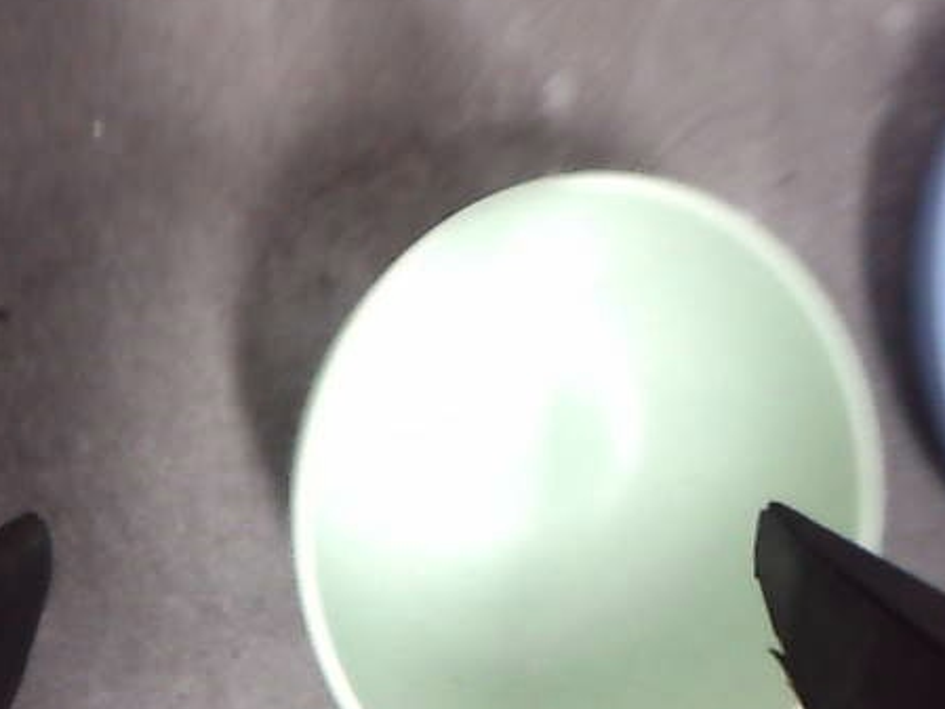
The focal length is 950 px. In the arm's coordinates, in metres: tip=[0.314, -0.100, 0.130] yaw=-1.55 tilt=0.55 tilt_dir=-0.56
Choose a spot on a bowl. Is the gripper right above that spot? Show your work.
Bowl: at (581, 476)
Spot straight below the gripper: (312, 494)
Gap right in the image: about 0.084 m
Gap up in the image: about -0.003 m
Image right, in the arm's axes = (cos(yaw), sin(yaw)) = (cos(-1.55), sin(-1.55)) = (0.021, -1.000)
Image up, in the arm's axes = (-sin(yaw), cos(yaw)) = (1.000, 0.021)
Move = gap right * image right + gap up * image up = 0.084 * (0.021, -1.000) + (-0.003) * (1.000, 0.021) = (-0.001, -0.084) m
Target = tip + move = (0.314, -0.100) + (-0.001, -0.084) = (0.313, -0.184) m
Distance to move = sqrt((-0.001)^2 + (-0.084)^2) = 0.084 m
Lined up (within 0.02 m)? 0.084 >= 0.02, so no
